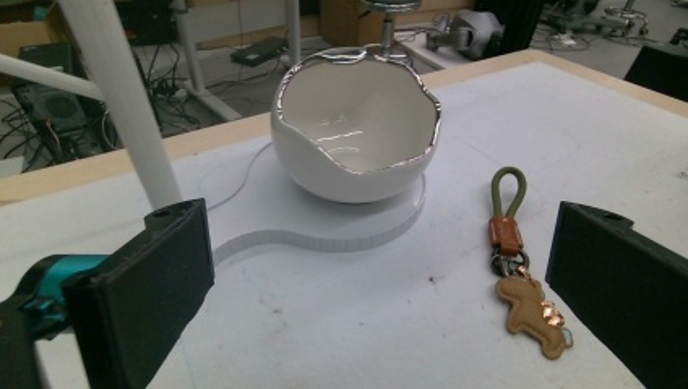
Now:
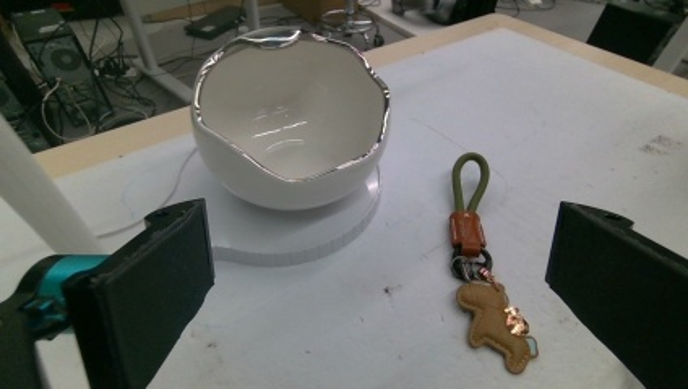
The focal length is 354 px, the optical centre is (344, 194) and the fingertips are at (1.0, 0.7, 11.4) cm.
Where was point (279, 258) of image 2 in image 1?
[336, 244]
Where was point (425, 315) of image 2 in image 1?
[467, 302]
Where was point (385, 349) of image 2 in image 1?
[430, 328]
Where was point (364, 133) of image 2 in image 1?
[414, 141]
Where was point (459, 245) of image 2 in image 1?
[499, 245]
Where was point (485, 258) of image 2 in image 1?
[523, 258]
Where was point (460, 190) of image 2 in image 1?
[498, 199]
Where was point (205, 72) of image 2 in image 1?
[286, 81]
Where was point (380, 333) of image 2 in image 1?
[426, 314]
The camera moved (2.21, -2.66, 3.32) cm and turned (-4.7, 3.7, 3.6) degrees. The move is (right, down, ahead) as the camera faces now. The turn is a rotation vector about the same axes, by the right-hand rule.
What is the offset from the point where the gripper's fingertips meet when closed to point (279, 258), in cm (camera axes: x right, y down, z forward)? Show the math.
In image 1: (336, 244)
Lens distortion: small
With the camera's turn undone = (336, 244) rotated by (4.7, -3.7, -3.6) degrees = (315, 216)
Disparity in y = 216 - 258 = -42 px
Pixels from centre = 216 - 194 = 22 px
Depth = (focal length * move down - pixels from centre * move ahead) / disparity = (354 * (-2.66) - 22 * 3.32) / (-42) = (-941.64 - 73.04) / (-42) = -1014.68 / (-42) = 24.2 cm
Right of the camera = (x - centre x) * depth / focal length = (279 - 344) * 24.2 / 354 = -4.4 cm
Down from the camera = (y - centre y) * depth / focal length = (258 - 194) * 24.2 / 354 = 4.4 cm
Offset = (right, down, depth) - fingertips = (-4.4, 4.4, 24.2) - (1.0, 0.7, 11.4) = (-5.4, 3.7, 12.8) cm
Is that point where the fingertips would close? no
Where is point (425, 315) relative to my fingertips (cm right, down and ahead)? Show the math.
In image 1: (467, 302)
Lens distortion: small
With the camera's turn undone = (467, 302) rotated by (4.7, -3.7, -3.6) degrees = (445, 262)
Disparity in y = 262 - 315 = -53 px
Pixels from centre = 262 - 194 = 68 px
Depth = (focal length * move down - pixels from centre * move ahead) / disparity = (354 * (-2.66) - 68 * 3.32) / (-53) = (-941.64 - 225.76) / (-53) = -1167.4 / (-53) = 22.0 cm
Right of the camera = (x - centre x) * depth / focal length = (425 - 344) * 22.0 / 354 = 5.0 cm
Down from the camera = (y - centre y) * depth / focal length = (315 - 194) * 22.0 / 354 = 7.5 cm
Offset = (right, down, depth) - fingertips = (5.0, 7.5, 22.0) - (1.0, 0.7, 11.4) = (4.0, 6.8, 10.6) cm
Is that point where the fingertips would close? no
